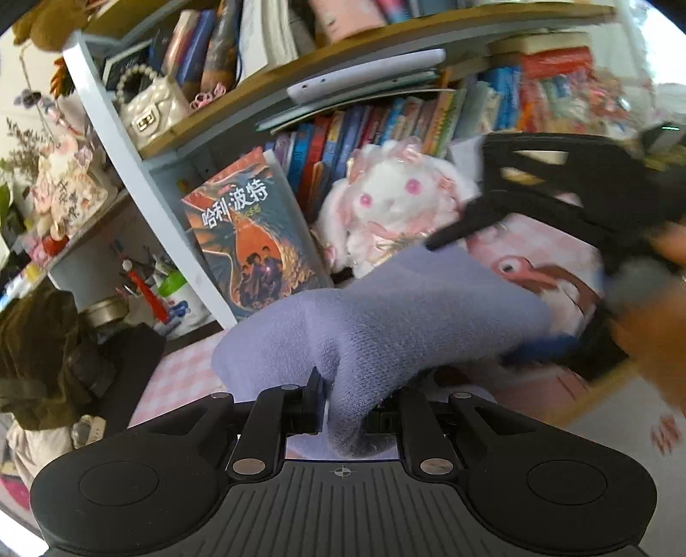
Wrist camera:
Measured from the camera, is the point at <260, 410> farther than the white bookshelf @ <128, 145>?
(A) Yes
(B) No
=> B
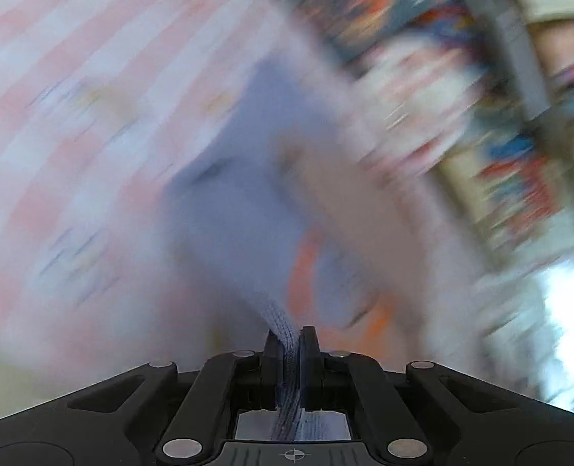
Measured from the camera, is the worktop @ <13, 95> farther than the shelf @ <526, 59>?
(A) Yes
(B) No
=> B
